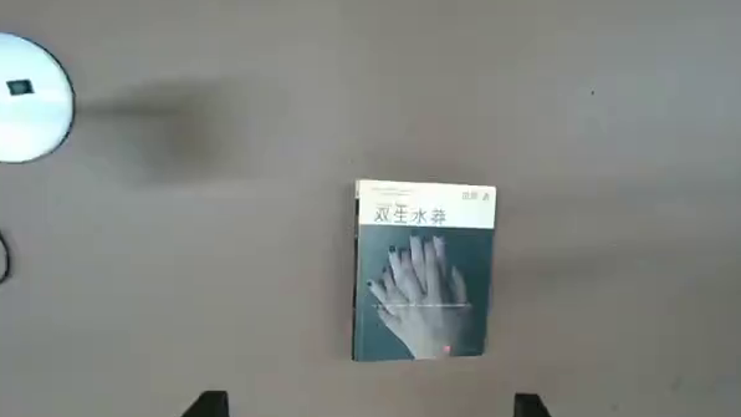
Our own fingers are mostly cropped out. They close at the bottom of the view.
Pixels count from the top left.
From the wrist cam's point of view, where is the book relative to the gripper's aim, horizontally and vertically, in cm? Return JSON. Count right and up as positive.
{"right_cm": 3, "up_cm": 0}
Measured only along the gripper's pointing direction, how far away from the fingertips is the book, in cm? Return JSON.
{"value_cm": 41}
